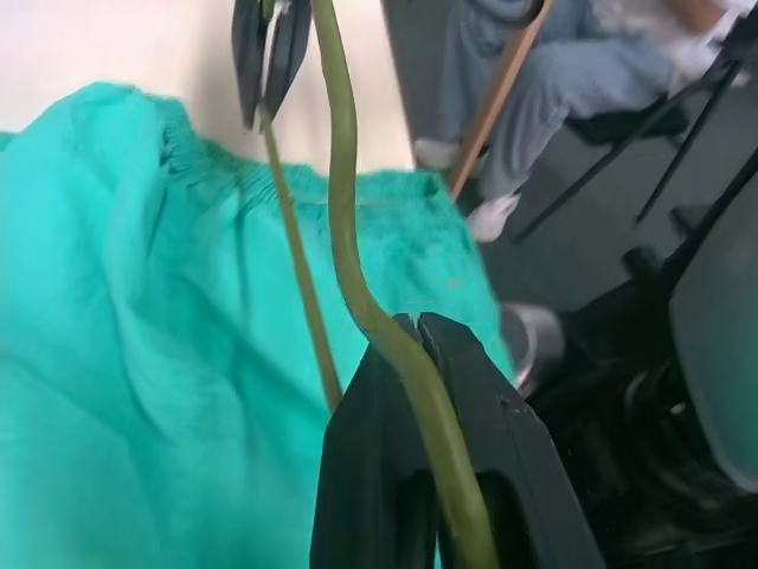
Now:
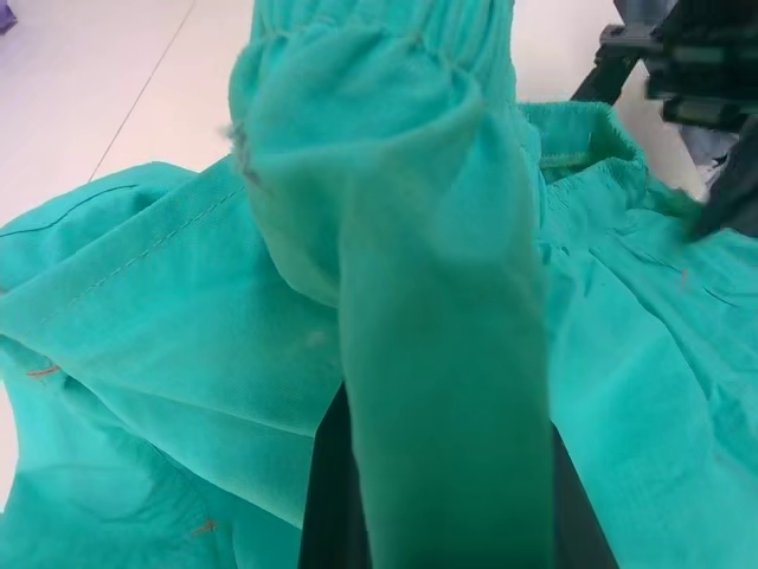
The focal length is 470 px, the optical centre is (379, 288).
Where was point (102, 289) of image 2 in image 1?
out of view
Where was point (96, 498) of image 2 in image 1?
out of view
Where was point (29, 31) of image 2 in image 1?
out of view
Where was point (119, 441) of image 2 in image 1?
out of view
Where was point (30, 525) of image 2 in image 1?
out of view
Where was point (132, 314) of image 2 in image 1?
out of view
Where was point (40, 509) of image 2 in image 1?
out of view
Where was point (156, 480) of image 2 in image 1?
out of view
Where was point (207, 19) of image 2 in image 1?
out of view
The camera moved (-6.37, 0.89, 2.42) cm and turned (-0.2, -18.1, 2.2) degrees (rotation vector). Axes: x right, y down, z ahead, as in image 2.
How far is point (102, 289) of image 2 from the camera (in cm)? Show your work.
Same point in image 1: out of view, so can't triangulate
Depth by eye ≈ 10.7 cm
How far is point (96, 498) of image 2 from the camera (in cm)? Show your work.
Same point in image 1: out of view, so can't triangulate
Depth by eye ≈ 13.8 cm
